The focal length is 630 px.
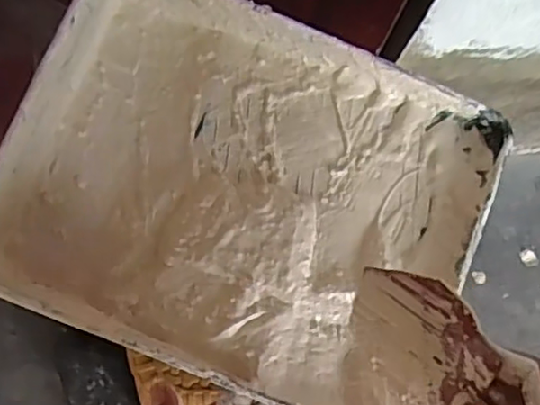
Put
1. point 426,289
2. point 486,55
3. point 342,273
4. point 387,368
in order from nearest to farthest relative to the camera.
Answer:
point 426,289, point 387,368, point 342,273, point 486,55

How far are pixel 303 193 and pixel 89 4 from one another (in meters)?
0.222

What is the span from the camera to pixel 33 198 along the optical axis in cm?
51.4

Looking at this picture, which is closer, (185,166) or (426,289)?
(426,289)

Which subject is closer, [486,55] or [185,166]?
[185,166]

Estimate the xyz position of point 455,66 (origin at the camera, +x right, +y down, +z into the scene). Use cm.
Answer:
(20.2, -14.9, 70.2)

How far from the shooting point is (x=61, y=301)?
47.7 cm

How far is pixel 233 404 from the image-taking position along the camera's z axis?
444mm

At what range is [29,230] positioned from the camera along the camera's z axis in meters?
0.512

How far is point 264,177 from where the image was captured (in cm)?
51.4

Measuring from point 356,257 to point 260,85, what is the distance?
0.535 ft

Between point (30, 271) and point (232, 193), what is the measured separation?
0.178 m

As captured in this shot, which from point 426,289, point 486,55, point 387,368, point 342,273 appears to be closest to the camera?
point 426,289

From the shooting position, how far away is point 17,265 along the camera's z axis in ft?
1.659

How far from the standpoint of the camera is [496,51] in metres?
0.672

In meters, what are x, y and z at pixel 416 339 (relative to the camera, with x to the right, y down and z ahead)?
(0.091, 0.086, 0.399)

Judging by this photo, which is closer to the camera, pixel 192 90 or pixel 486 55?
pixel 192 90

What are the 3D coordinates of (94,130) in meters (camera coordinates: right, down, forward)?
(-0.149, -0.061, 0.528)

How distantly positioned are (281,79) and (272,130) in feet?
0.143

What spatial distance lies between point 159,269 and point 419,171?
224 millimetres

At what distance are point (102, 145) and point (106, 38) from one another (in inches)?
3.62

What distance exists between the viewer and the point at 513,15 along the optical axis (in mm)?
605

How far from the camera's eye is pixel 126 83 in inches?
21.03
